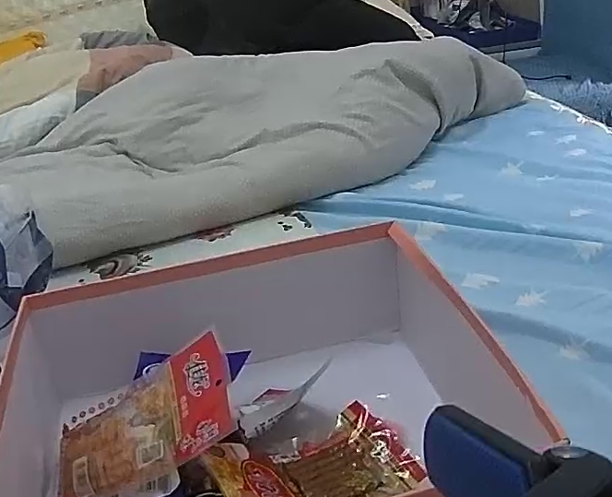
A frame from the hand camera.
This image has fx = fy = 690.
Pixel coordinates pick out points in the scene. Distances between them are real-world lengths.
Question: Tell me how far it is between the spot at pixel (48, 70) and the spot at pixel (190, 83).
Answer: 39.0 centimeters

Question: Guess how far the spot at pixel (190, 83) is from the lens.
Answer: 106.9 centimeters

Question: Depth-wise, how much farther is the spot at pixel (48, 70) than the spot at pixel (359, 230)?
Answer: 66.6 centimeters

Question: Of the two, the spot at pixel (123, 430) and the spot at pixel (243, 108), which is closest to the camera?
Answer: the spot at pixel (123, 430)

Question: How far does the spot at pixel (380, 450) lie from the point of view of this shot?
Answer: 47.9 centimeters

